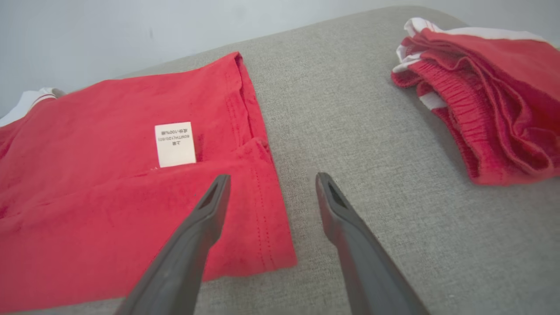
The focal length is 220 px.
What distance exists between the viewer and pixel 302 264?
0.412ft

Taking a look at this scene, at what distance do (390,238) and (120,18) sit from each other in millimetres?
557

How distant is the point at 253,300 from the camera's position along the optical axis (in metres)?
0.12

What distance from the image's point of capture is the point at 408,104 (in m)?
0.18

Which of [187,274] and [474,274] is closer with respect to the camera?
[187,274]

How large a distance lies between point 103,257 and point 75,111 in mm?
187

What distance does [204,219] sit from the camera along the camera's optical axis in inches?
3.24

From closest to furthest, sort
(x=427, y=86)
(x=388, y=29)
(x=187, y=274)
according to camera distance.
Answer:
(x=187, y=274), (x=427, y=86), (x=388, y=29)

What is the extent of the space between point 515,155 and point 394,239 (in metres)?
0.08

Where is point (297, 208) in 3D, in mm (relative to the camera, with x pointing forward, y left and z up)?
(143, -12, -24)

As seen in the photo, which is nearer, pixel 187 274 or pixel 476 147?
pixel 187 274

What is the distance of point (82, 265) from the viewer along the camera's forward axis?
0.14 metres

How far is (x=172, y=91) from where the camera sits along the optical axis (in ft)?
0.78

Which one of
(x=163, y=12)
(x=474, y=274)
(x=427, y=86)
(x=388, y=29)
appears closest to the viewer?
(x=474, y=274)

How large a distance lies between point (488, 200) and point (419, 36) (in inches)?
5.26

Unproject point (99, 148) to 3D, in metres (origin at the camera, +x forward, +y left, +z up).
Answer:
(0.203, 0.176, 0.024)

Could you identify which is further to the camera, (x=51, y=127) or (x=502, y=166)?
(x=51, y=127)

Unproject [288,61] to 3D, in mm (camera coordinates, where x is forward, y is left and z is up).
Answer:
(247, -10, 130)

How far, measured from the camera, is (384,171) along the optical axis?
0.489 feet

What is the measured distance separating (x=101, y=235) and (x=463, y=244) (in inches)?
9.39

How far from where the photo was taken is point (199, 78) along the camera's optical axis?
0.24 meters

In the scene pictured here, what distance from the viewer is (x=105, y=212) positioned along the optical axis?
0.517 ft

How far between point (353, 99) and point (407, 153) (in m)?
0.07
